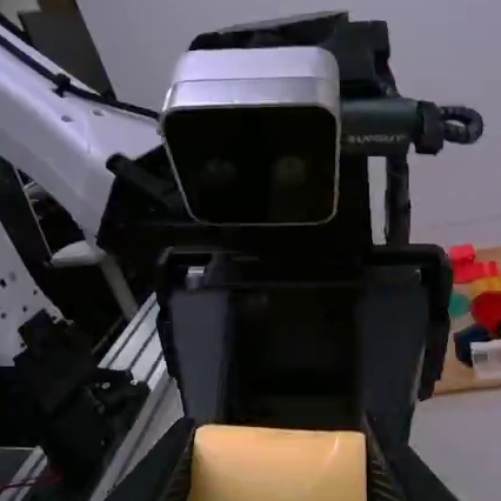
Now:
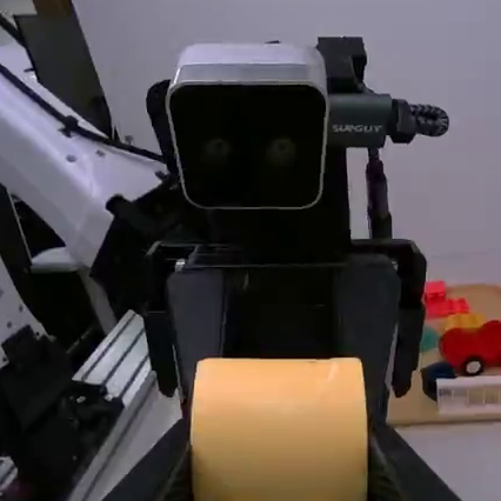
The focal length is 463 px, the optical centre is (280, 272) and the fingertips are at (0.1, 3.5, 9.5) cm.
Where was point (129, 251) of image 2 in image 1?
[133, 212]
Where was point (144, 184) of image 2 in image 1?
[145, 142]
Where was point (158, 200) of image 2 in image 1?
[160, 161]
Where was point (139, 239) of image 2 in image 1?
[142, 197]
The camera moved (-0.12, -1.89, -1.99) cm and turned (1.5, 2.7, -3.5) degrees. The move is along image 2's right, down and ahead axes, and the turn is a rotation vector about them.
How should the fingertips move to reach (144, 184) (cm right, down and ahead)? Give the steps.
In image 1: (145, 142)
Lens distortion: small
Corrected for the turn = (145, 142) rotated by (-1.5, -2.7, 3.5) degrees = (130, 144)
Shift in y = 144 - 184 = -40 px
Pixels from centre = 144 - 272 = -128 px
Depth = (focal length * move down - pixels from centre * move ahead) / shift = (463 * (-1.89) - (-128) * (-1.99)) / (-40) = (-875.07 - 254.72) / (-40) = -1129.79 / (-40) = 28.2 cm
Right of the camera = (x - centre x) * depth / focal length = (144 - 280) * 28.2 / 463 = -8.3 cm
Down from the camera = (y - centre y) * depth / focal length = (184 - 272) * 28.2 / 463 = -5.4 cm
Offset = (right, down, depth) - fingertips = (-8.3, -5.4, 28.2) - (0.1, 3.5, 9.5) = (-8.4, -8.9, 18.7) cm
Would closing now pinch that exact spot? no
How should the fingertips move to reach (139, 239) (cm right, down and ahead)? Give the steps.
In image 1: (142, 197)
Lens distortion: small
Corrected for the turn = (142, 197) rotated by (-1.5, -2.7, 3.5) degrees = (123, 199)
Shift in y = 199 - 239 = -40 px
Pixels from centre = 199 - 272 = -73 px
Depth = (focal length * move down - pixels from centre * move ahead) / shift = (463 * (-1.89) - (-73) * (-1.99)) / (-40) = (-875.07 - 145.27) / (-40) = -1020.34 / (-40) = 25.5 cm
Right of the camera = (x - centre x) * depth / focal length = (139 - 280) * 25.5 / 463 = -7.8 cm
Down from the camera = (y - centre y) * depth / focal length = (239 - 272) * 25.5 / 463 = -1.8 cm
Offset = (right, down, depth) - fingertips = (-7.8, -1.8, 25.5) - (0.1, 3.5, 9.5) = (-7.9, -5.3, 16.0) cm
Would closing now pinch that exact spot? no
